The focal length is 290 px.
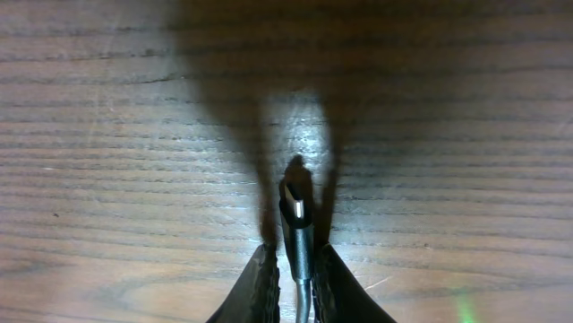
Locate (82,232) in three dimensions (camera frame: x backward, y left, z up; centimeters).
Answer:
(-9.8, 6.8, -2.5)

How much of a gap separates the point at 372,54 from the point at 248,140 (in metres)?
0.031

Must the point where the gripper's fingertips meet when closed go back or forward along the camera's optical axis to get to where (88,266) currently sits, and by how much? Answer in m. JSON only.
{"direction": "forward", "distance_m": 0.021}

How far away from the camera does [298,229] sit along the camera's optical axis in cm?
7.6

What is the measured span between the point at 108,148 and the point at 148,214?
1.06 inches

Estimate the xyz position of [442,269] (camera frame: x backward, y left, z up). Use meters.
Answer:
(-0.099, -0.055, -0.038)

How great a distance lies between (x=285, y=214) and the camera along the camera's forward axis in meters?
0.078

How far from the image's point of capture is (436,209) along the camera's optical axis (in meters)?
0.077

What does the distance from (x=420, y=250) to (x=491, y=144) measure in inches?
1.77

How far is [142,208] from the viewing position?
85 millimetres

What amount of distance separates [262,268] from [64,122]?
0.058m

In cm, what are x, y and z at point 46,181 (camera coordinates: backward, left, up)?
(-7.9, 6.5, -0.6)

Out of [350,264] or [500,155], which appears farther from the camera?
[350,264]

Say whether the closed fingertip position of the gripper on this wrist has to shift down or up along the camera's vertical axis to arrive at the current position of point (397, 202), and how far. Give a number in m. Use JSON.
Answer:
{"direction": "up", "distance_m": 0.024}

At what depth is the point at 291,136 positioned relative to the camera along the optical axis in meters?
0.063

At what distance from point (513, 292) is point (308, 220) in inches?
3.66

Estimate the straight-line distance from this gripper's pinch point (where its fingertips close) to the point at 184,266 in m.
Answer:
0.041

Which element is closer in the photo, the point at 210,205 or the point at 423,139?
the point at 423,139

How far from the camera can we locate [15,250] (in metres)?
0.110

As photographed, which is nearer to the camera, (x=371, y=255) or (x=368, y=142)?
(x=368, y=142)

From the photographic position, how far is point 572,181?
0.066 m

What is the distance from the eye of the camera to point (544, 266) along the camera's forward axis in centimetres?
9.4

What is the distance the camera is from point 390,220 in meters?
0.081

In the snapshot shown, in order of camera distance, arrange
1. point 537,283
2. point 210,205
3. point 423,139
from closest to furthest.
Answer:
point 423,139, point 210,205, point 537,283

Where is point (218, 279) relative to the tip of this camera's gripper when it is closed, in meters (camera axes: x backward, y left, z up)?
(-0.022, 0.026, -0.013)

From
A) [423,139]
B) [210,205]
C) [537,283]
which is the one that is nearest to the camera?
[423,139]

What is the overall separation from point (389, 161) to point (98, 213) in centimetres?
8.5
